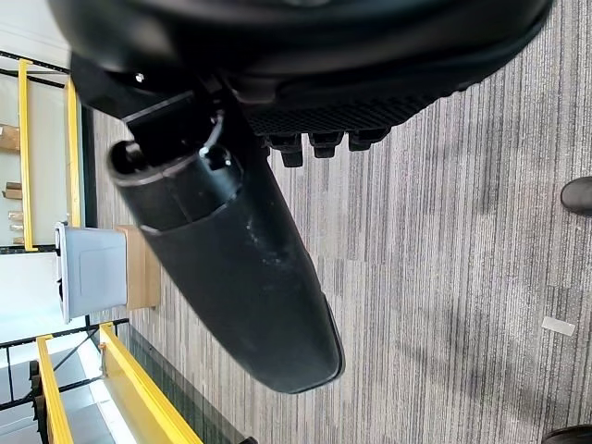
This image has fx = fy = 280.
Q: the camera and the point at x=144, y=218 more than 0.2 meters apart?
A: no
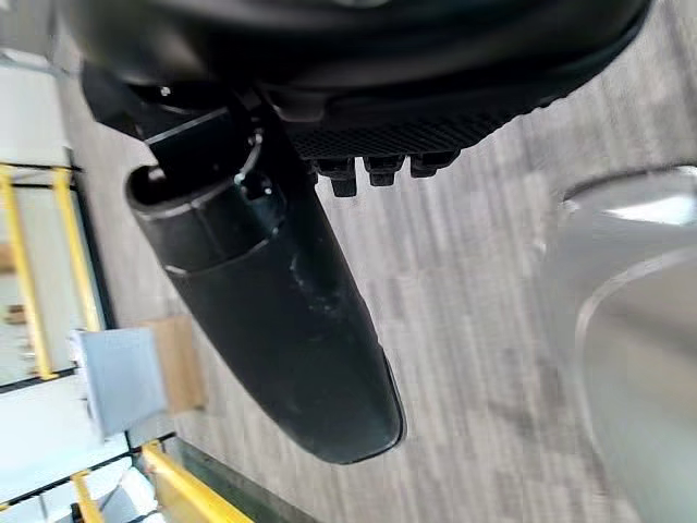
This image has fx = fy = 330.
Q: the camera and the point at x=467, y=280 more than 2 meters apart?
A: no
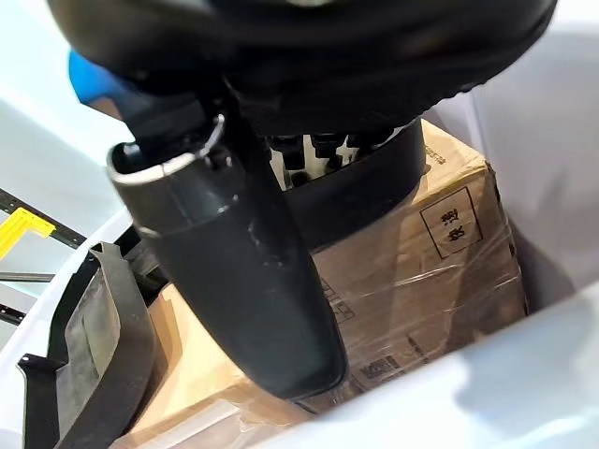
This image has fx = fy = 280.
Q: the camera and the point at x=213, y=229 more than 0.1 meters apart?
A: no
